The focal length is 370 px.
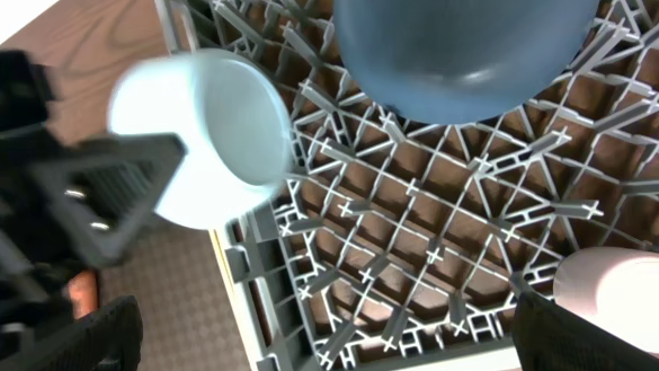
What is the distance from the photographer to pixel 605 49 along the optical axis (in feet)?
0.84

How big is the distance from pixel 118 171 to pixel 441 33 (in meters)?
0.22

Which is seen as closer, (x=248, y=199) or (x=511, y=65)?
(x=248, y=199)

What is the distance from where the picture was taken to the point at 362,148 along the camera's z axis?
1.211 ft

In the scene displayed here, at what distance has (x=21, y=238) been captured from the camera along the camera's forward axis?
0.18m

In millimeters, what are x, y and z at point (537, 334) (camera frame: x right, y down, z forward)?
(46, 33, 79)

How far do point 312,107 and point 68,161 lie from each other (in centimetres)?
24.4

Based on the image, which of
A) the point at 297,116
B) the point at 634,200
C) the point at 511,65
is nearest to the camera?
the point at 511,65

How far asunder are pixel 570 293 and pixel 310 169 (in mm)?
249

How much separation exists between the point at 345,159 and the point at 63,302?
251 mm

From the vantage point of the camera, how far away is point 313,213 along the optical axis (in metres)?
0.39

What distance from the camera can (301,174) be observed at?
38.3 cm

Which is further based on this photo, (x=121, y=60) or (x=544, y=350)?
(x=121, y=60)

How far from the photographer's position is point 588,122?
0.30m

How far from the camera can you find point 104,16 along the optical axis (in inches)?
19.42

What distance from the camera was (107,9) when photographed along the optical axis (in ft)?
1.61

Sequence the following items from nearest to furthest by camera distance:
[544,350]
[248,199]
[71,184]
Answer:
[544,350] < [71,184] < [248,199]

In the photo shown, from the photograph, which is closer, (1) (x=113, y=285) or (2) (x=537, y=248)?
(2) (x=537, y=248)

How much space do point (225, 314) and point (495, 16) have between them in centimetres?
38.6

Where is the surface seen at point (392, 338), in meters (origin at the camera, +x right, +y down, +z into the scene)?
(0.054, 0.131, 0.310)

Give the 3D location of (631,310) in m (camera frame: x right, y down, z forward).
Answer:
(0.183, 0.076, 0.218)

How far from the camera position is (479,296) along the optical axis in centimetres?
33.2

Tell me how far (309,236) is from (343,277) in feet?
0.18
